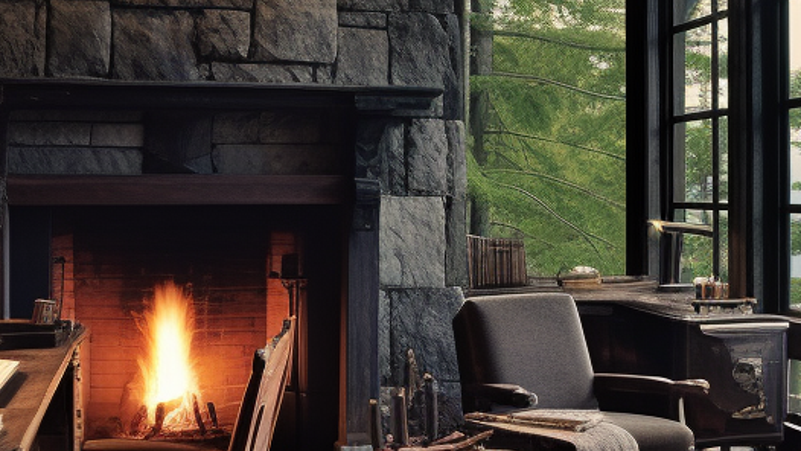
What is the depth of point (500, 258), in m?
6.129
